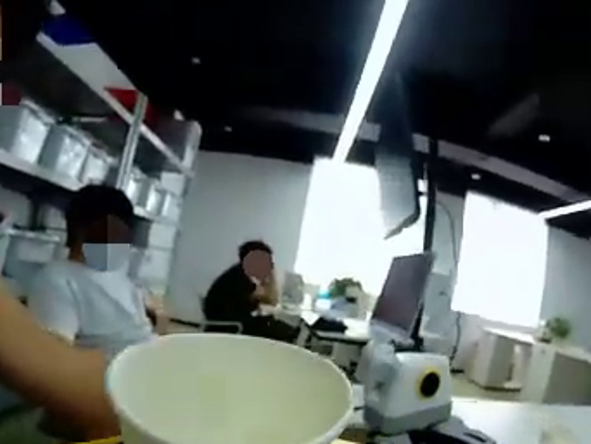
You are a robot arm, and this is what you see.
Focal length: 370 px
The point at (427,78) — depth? Around 3.00 m.
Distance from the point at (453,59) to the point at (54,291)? Roughly 3.11 m.
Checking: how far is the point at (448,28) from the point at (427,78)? It's about 0.73 m.
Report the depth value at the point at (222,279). It's 2.52 m away.
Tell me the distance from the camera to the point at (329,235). Depth: 4.64 m.
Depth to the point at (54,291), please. Roughly 0.89 m.
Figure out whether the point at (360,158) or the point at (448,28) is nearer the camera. The closer one is the point at (448,28).
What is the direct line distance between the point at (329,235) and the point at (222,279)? 2.33 m
